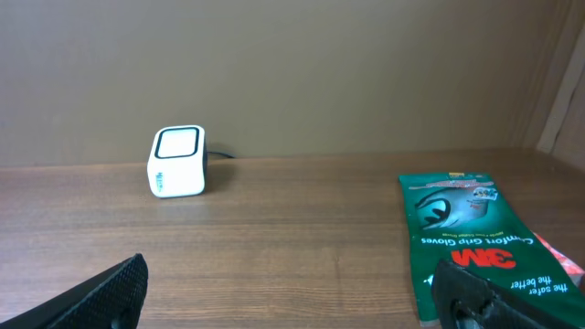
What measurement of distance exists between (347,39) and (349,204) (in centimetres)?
30.5

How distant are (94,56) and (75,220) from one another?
30.6 centimetres

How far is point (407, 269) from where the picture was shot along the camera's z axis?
0.34m

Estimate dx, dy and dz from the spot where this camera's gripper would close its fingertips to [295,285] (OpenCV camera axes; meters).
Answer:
(0.007, 0.101, 0.234)

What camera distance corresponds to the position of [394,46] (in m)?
0.56

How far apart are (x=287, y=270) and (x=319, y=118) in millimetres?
349

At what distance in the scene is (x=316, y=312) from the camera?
0.977ft

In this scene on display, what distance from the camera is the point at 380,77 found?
58.0cm

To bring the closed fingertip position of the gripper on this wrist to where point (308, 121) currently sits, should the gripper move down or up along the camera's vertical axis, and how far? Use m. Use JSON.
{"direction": "up", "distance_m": 0.123}

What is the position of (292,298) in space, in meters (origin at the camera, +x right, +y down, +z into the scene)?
(0.003, 0.143, 0.313)

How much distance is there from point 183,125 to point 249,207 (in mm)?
220

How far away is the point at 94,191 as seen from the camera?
1.745ft

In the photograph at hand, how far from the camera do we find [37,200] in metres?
0.51

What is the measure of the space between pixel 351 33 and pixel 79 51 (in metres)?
0.51

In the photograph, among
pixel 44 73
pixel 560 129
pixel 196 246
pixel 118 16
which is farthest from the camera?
pixel 560 129

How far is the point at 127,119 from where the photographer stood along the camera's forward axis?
601 mm

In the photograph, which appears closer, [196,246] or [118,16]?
[196,246]

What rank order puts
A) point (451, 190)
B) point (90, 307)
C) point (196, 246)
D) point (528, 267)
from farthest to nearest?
1. point (451, 190)
2. point (196, 246)
3. point (528, 267)
4. point (90, 307)

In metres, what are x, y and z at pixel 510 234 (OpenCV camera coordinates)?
(0.264, 0.085, 0.350)

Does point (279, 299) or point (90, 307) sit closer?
point (90, 307)

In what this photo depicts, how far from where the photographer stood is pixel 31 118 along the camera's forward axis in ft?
1.95

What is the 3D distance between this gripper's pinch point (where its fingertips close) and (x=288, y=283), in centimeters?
25.7

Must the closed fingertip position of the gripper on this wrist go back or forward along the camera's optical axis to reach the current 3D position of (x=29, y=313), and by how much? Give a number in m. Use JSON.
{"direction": "back", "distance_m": 0.035}

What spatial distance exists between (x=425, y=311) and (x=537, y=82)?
22.29 inches

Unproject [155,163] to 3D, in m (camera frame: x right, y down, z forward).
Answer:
(-0.221, -0.001, 0.488)

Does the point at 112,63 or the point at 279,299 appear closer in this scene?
the point at 279,299

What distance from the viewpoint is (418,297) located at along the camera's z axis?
30.4 cm
